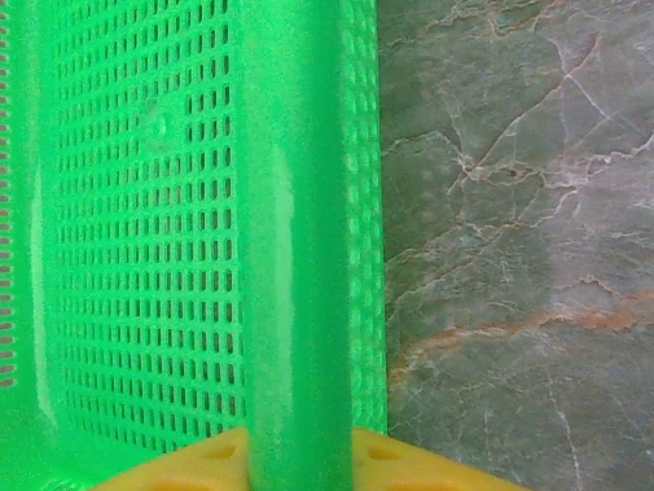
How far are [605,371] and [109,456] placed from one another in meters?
0.179

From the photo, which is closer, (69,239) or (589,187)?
(589,187)

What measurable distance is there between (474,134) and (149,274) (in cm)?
12.3

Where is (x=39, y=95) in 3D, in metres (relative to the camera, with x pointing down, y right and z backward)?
(-0.068, -0.130, -0.224)

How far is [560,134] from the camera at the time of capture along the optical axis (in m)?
0.139

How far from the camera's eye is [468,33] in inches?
5.97

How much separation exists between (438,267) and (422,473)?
0.089 metres

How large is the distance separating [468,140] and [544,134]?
0.068ft

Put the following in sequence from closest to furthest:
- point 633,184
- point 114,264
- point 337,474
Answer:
point 337,474 < point 633,184 < point 114,264

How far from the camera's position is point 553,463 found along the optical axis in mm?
137

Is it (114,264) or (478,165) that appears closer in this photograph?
(478,165)

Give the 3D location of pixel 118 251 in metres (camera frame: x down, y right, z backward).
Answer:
(0.003, -0.083, -0.198)

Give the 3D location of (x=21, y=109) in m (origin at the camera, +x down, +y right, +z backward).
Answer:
(-0.061, -0.137, -0.221)

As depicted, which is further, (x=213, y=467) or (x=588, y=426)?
(x=588, y=426)

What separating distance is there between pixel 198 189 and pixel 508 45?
106 millimetres

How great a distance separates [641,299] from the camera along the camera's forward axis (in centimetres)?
12.8

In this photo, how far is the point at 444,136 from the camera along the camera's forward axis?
0.507 ft

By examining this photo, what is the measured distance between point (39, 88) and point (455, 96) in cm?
18.4

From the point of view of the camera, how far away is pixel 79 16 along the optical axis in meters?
0.210

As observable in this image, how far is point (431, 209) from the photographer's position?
15.6 centimetres

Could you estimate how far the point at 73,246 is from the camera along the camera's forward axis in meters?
0.215

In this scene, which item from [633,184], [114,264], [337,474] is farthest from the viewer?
[114,264]

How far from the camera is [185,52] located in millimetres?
180
